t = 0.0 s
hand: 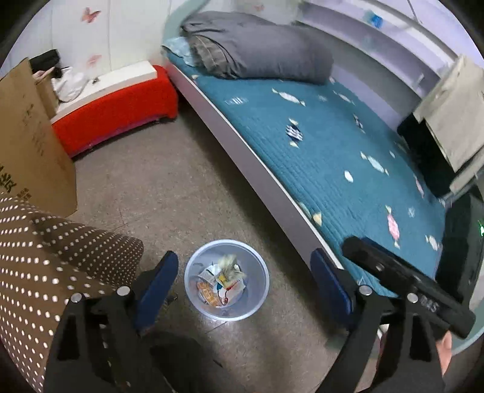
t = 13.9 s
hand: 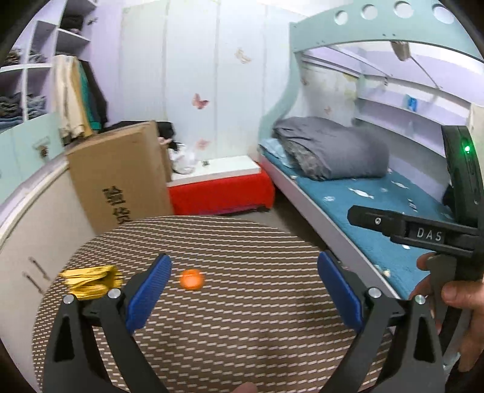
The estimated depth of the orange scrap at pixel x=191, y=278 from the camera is 23.6 cm.
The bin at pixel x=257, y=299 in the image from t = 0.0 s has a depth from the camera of 51.8 cm.
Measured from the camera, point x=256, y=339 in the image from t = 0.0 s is 62.3 cm away.
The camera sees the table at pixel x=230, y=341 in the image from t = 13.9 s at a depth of 17.2 cm.
